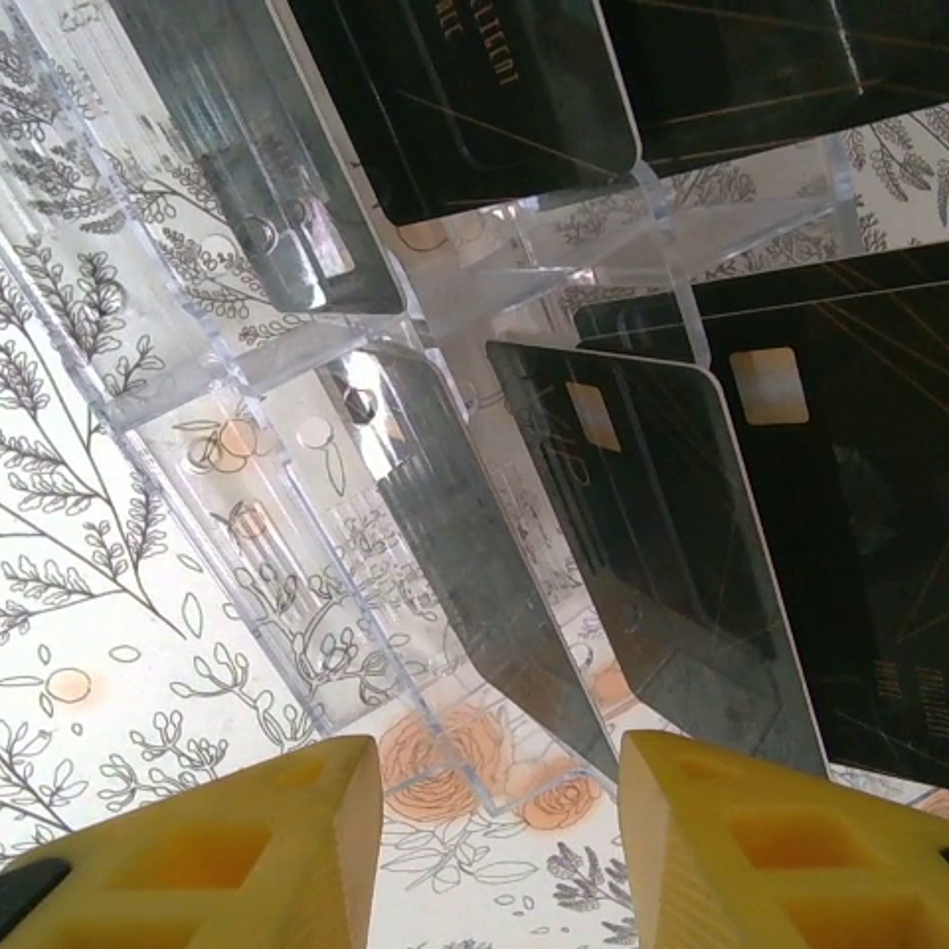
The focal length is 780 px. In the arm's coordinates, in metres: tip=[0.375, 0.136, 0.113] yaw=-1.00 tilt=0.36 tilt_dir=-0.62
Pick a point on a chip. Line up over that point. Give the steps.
Chip: at (766, 386)
Where the gripper would land: (356, 508)
Gap right in the picture ≈ 0.040 m
Gap up in the picture ≈ 0.042 m
Picture right, in the arm's axes = (cos(yaw), sin(yaw)) = (cos(-1.00), sin(-1.00)) = (0.540, -0.841)
Picture up, in the arm's axes = (-sin(yaw), cos(yaw)) = (0.841, 0.540)
Move = gap right × picture right + gap up × picture up = 0.040 × (0.540, -0.841) + 0.042 × (0.841, 0.540) = (0.057, -0.011) m
Target = tip + move = (0.375, 0.136) + (0.057, -0.011) = (0.432, 0.125) m
Length of the move = √(0.057² + (-0.011)²) = 0.058 m
Lined up to begin with (within 0.02 m)? 0.058 ≥ 0.02, so no
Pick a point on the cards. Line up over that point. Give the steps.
Cards: at (884, 534)
Where the gripper would land: (356, 508)
Gap right in the picture ≈ 0.055 m
Gap up in the picture ≈ 0.022 m (as if seen from straight overhead; perspective puts the point's pixel below the landing spot)
Picture right, in the arm's axes = (cos(yaw), sin(yaw)) = (cos(-1.00), sin(-1.00)) = (0.540, -0.841)
Picture up, in the arm's axes = (-sin(yaw), cos(yaw)) = (0.841, 0.540)
Move = gap right × picture right + gap up × picture up = 0.055 × (0.540, -0.841) + 0.022 × (0.841, 0.540) = (0.048, -0.034) m
Target = tip + move = (0.375, 0.136) + (0.048, -0.034) = (0.423, 0.102) m
Length of the move = √(0.048² + (-0.034)²) = 0.059 m
Lined up to begin with (within 0.02 m)? 0.059 ≥ 0.02, so no
